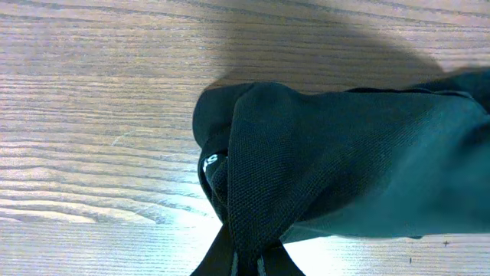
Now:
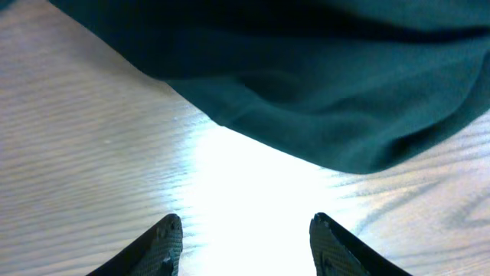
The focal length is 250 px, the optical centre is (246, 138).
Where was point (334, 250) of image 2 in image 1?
on the gripper
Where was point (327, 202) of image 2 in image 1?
out of view
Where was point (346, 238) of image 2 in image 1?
on the gripper
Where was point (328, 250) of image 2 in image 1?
on the gripper
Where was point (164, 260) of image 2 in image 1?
on the gripper
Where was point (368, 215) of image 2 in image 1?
out of view
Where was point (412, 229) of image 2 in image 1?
out of view
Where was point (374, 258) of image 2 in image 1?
on the gripper
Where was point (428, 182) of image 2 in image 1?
out of view
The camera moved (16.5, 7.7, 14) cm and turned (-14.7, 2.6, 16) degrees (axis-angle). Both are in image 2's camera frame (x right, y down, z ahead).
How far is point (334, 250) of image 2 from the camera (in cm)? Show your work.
Match in image 1: it moves with the camera, so can't triangulate
Depth ≈ 7.3 cm
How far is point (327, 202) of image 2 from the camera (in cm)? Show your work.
Match in image 1: out of view, so can't triangulate
Depth ≈ 18.3 cm
